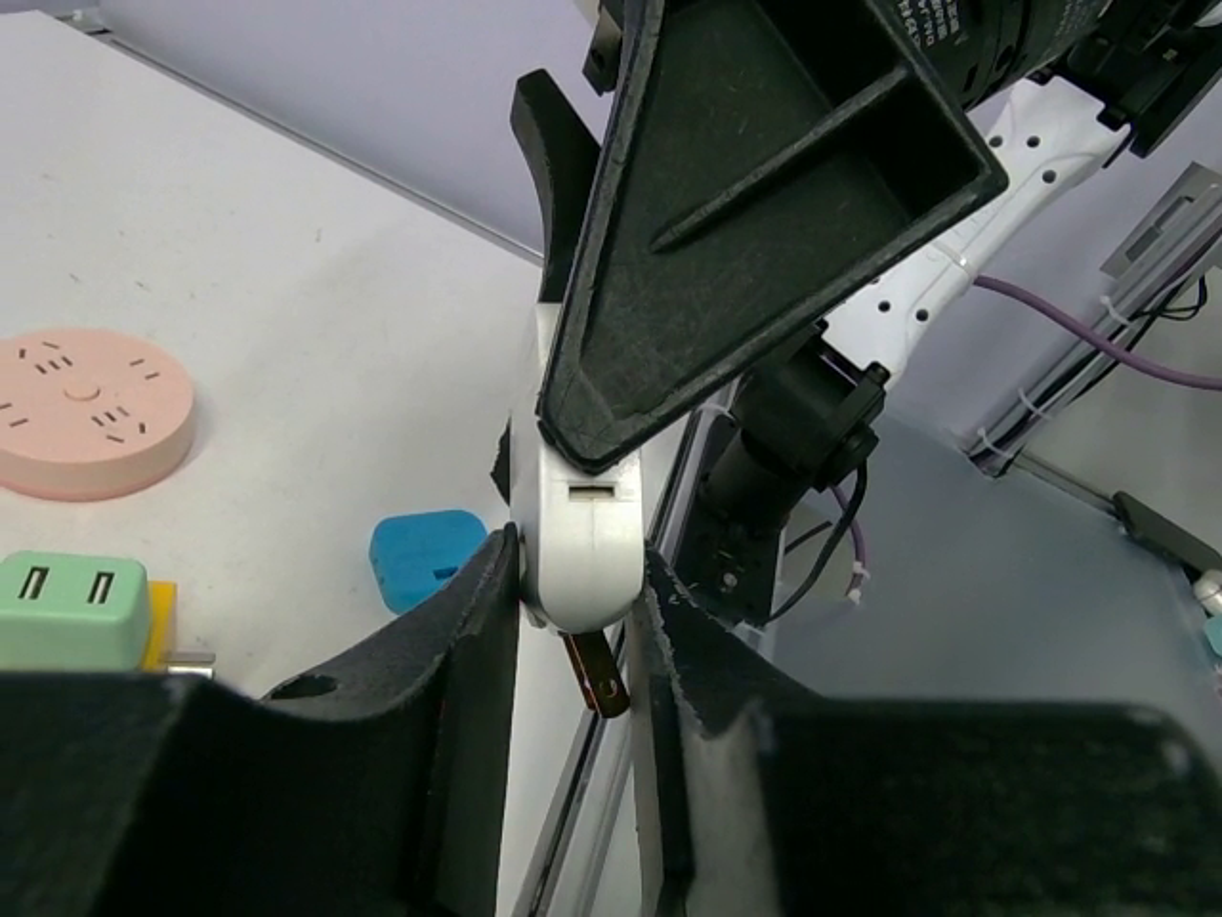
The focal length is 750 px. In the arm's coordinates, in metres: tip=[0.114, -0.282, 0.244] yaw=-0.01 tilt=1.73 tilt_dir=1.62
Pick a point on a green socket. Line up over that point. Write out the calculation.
Green socket: pixel (67, 610)
Going straight down, the gripper lands at: (578, 552)
Error right in the picture ≈ -0.124 m
Error up in the picture ≈ 0.040 m (as if seen from straight overhead; perspective puts the point's pixel below the landing spot)
Picture right, in the arm's axes = (cos(yaw), sin(yaw)) = (cos(-0.01), sin(-0.01)) = (1.000, -0.010)
Picture up, in the arm's axes = (-sin(yaw), cos(yaw)) = (0.010, 1.000)
Move = error right × picture right + error up × picture up = -0.124 × (1.000, -0.010) + 0.040 × (0.010, 1.000) = (-0.124, 0.041) m
New position = tip + move = (0.114, -0.282) + (-0.124, 0.041) = (-0.010, -0.241) m
Length of the move = √((-0.124)² + 0.041²) = 0.131 m
Lined up before moving (within 0.02 m)? 0.131 ≥ 0.02, so no
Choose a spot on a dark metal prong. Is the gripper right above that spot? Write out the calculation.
Dark metal prong: pixel (594, 675)
Going straight down, the gripper lands at: (578, 552)
Error right in the picture ≈ 0.005 m
Error up in the picture ≈ -0.026 m
Picture right, in the arm's axes = (cos(yaw), sin(yaw)) = (cos(-0.01), sin(-0.01)) = (1.000, -0.010)
Picture up, in the arm's axes = (-sin(yaw), cos(yaw)) = (0.010, 1.000)
Move = error right × picture right + error up × picture up = 0.005 × (1.000, -0.010) + (-0.026) × (0.010, 1.000) = (0.005, -0.026) m
New position = tip + move = (0.114, -0.282) + (0.005, -0.026) = (0.119, -0.308) m
Length of the move = √(0.005² + (-0.026)²) = 0.026 m
Lined up (within 0.02 m)? 0.026 ≥ 0.02, so no
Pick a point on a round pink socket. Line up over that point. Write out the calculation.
Round pink socket: pixel (86, 409)
Going straight down, the gripper lands at: (578, 552)
Error right in the picture ≈ -0.200 m
Error up in the picture ≈ 0.193 m
Picture right, in the arm's axes = (cos(yaw), sin(yaw)) = (cos(-0.01), sin(-0.01)) = (1.000, -0.010)
Picture up, in the arm's axes = (-sin(yaw), cos(yaw)) = (0.010, 1.000)
Move = error right × picture right + error up × picture up = -0.200 × (1.000, -0.010) + 0.193 × (0.010, 1.000) = (-0.198, 0.195) m
New position = tip + move = (0.114, -0.282) + (-0.198, 0.195) = (-0.084, -0.087) m
Length of the move = √((-0.198)² + 0.195²) = 0.278 m
Lined up before moving (within 0.02 m)? 0.278 ≥ 0.02, so no
